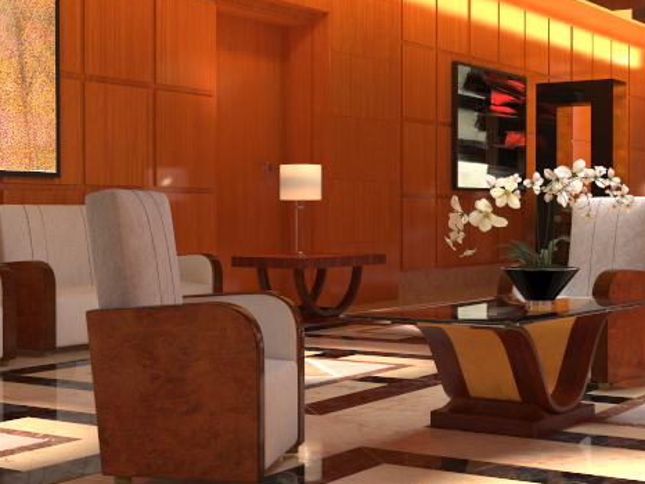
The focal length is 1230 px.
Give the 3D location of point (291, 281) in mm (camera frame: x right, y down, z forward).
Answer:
(-297, 373, 11592)

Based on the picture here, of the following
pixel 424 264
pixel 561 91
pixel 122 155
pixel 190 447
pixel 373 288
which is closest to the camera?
pixel 190 447

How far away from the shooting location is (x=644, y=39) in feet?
64.5

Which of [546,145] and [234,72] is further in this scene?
[546,145]

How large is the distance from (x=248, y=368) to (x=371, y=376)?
113 inches

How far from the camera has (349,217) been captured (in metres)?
11.7

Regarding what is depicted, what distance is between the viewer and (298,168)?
32.1 ft

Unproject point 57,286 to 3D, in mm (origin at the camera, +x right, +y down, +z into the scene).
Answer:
(-1750, 297, 8033)

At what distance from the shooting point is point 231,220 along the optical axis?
35.9 feet

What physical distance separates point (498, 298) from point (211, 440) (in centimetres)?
220

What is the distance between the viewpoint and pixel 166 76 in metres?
9.57

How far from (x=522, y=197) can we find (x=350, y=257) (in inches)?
244

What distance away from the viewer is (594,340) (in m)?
5.29

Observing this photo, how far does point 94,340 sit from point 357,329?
547 cm

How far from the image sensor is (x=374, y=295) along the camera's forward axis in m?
12.1

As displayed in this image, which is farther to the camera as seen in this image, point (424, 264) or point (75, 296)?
point (424, 264)

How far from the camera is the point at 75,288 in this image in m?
7.84

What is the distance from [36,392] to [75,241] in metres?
2.36

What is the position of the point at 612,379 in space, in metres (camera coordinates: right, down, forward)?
(1.43, 0.68, 6.14)

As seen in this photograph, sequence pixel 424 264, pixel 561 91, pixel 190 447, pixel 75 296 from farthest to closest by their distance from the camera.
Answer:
pixel 561 91, pixel 424 264, pixel 75 296, pixel 190 447

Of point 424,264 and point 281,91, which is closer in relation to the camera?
point 281,91

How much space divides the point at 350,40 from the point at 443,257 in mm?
3114

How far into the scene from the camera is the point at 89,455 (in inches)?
175
